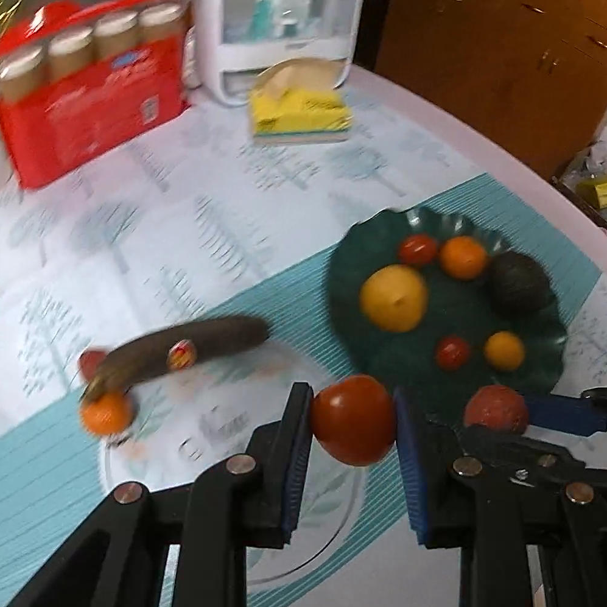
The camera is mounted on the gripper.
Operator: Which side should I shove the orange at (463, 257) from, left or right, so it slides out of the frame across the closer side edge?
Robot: left
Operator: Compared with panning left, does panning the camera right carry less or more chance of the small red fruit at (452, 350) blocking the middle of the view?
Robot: more
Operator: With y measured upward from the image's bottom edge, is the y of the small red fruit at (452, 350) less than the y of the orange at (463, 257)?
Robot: yes
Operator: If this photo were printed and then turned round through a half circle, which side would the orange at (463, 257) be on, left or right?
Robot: left
